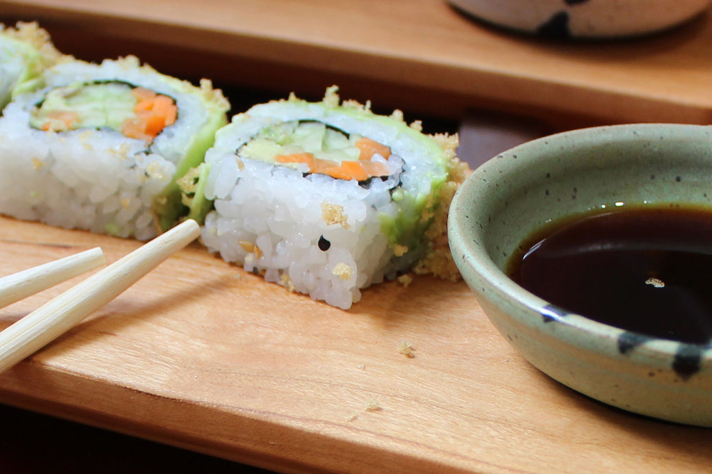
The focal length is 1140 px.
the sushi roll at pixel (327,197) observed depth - 232 millimetres
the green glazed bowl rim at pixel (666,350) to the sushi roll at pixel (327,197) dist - 85 millimetres
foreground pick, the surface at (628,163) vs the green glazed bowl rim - the green glazed bowl rim
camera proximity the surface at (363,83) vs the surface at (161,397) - the surface at (161,397)
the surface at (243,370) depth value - 211 millimetres
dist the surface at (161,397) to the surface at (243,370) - 16 millimetres
